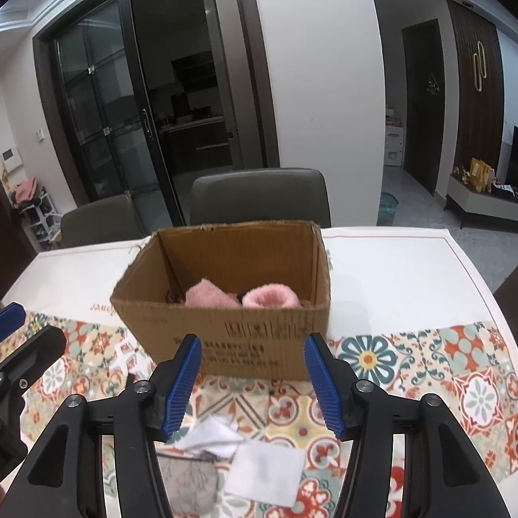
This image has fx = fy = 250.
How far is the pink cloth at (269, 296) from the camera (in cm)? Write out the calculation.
Physical size ~ 7.1 cm
Edges: (244, 296), (296, 296)
Size in the image = 296 - 244 = 52 px
Distance = focal length * physical size / size in the image = 250 * 7.1 / 52 = 34.1 cm
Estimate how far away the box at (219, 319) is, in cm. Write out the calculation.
Physical size ~ 20.2 cm
Edges: (217, 374), (223, 225)
Size in the image = sqrt((223 - 217)**2 + (374 - 225)**2) = 149 px
Distance = focal length * physical size / size in the image = 250 * 20.2 / 149 = 33.9 cm
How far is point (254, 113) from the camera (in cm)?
121.9
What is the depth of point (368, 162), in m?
1.158
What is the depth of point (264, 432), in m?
0.258
